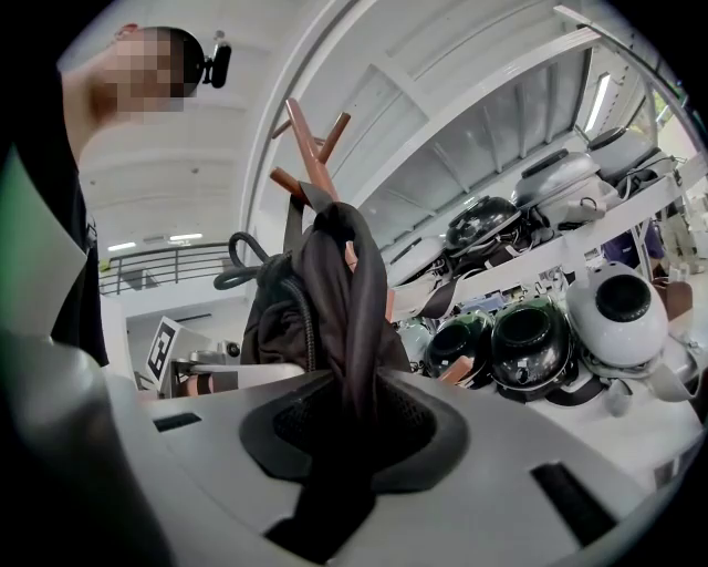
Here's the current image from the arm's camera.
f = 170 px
> farther from camera: the surface at column 233, row 226 or the surface at column 253, row 199? Reply in plain English.
From the camera's viewpoint, the farther of the surface at column 233, row 226 and the surface at column 253, row 199 is the surface at column 233, row 226.
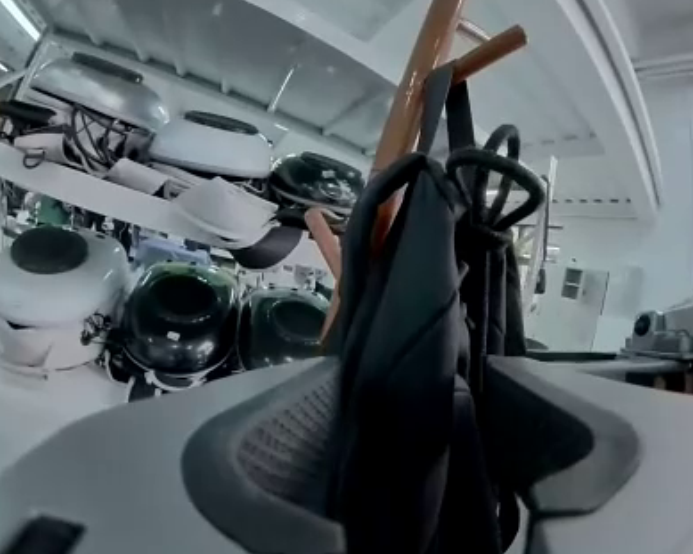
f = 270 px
> farther from camera: the surface at column 205, row 161 or the pole @ column 439, row 43? Reply in plain English.
From the camera's viewpoint, the farther of the surface at column 205, row 161 and the pole @ column 439, row 43 is the surface at column 205, row 161.
